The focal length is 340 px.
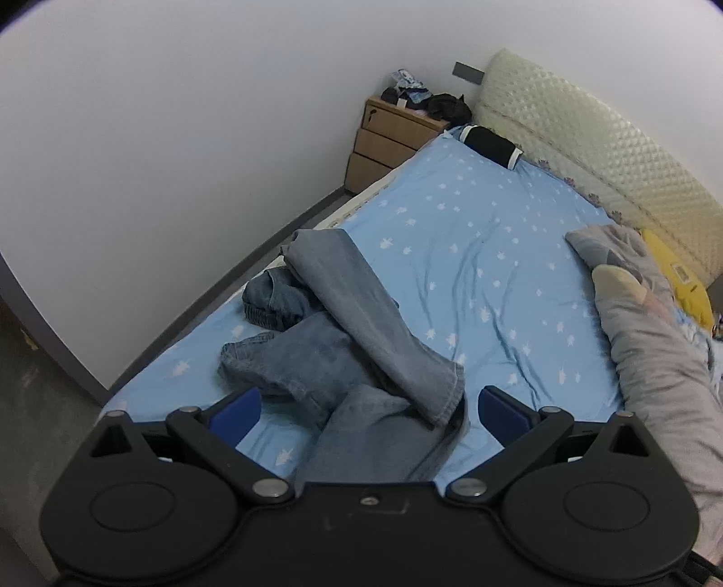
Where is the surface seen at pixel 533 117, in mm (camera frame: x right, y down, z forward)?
(822, -968, 1334)

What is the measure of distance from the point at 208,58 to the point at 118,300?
2.433ft

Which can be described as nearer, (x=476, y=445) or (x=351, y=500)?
(x=351, y=500)

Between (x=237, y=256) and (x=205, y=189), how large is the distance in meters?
0.40

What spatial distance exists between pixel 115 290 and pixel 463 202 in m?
1.14

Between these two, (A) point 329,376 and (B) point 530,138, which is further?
(B) point 530,138

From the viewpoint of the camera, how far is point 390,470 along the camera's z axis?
0.48 meters

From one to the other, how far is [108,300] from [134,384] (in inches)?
19.34

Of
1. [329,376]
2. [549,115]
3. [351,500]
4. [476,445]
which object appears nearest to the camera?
[351,500]

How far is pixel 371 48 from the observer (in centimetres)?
113.8

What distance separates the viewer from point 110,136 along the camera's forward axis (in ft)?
1.67

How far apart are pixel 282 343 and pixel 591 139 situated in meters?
1.70

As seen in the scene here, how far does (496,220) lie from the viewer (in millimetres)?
1020

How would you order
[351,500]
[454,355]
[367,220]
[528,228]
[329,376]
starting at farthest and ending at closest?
[528,228], [367,220], [454,355], [329,376], [351,500]

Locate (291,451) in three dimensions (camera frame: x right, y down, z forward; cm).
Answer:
(-12.2, 22.1, 47.6)

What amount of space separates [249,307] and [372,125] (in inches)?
51.95

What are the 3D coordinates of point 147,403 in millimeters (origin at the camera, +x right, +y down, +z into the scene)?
(-380, 162, 462)

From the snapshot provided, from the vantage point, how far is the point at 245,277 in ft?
4.50

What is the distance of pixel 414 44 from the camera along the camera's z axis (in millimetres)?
1372

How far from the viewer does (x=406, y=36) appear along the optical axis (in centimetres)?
125.5

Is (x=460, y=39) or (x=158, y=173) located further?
(x=460, y=39)

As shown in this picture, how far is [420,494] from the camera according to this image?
0.06 meters

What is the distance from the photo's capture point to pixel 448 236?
0.90m
